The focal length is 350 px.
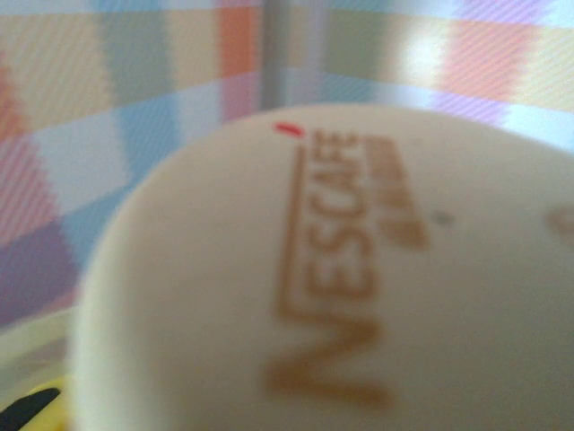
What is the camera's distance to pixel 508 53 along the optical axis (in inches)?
16.62

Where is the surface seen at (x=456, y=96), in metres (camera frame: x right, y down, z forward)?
(0.235, -0.162, 0.472)

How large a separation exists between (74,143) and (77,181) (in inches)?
1.55

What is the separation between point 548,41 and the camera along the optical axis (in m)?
0.400

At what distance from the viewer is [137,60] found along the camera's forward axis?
365mm

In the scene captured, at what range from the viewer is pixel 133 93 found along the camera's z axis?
14.69 inches

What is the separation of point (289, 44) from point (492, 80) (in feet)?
0.968

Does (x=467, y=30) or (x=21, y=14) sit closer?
(x=21, y=14)

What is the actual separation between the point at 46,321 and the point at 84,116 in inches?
7.43

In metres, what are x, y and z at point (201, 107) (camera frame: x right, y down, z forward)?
(-0.109, -0.147, 0.474)

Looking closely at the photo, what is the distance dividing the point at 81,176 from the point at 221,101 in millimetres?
231

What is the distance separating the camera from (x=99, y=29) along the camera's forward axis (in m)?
0.321

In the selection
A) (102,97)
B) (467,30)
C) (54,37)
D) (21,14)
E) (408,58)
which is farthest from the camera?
(408,58)

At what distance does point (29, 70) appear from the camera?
28.3cm

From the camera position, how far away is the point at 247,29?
501 mm

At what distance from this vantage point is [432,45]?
1.500 ft

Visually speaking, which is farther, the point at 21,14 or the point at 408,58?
the point at 408,58

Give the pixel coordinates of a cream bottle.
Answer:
(359,296)
